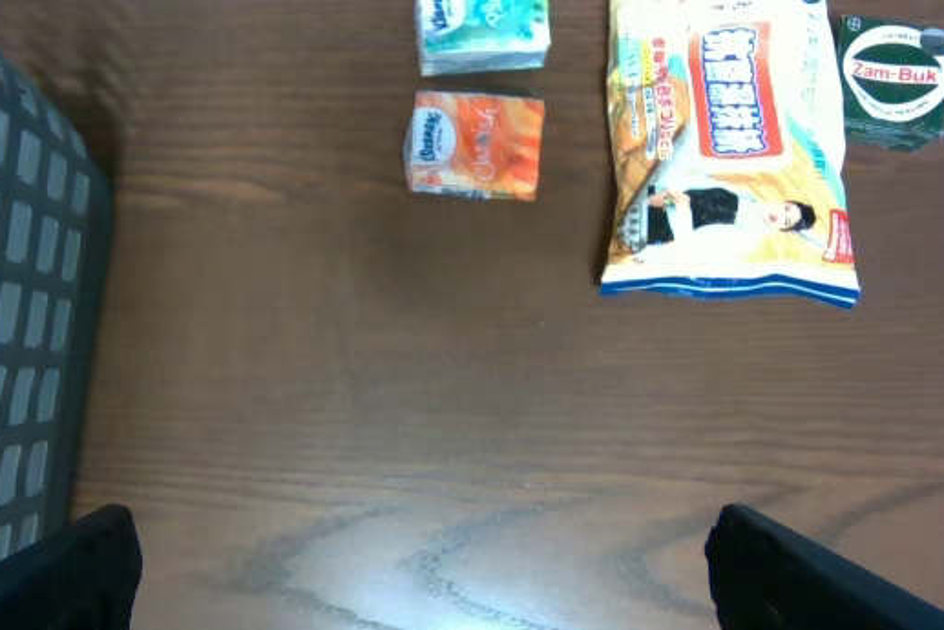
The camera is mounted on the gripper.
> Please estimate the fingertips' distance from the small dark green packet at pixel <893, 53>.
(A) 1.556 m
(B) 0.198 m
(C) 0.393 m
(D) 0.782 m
(C) 0.393 m
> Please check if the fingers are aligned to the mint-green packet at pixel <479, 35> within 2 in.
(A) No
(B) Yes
(A) No
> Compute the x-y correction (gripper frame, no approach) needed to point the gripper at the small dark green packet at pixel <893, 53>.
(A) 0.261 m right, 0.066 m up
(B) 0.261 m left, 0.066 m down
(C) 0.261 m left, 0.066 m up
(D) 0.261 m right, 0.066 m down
(A) 0.261 m right, 0.066 m up
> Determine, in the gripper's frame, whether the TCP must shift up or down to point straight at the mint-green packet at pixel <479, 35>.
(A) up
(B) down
(A) up
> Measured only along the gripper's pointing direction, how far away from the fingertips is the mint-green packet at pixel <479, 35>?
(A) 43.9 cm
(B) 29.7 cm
(B) 29.7 cm
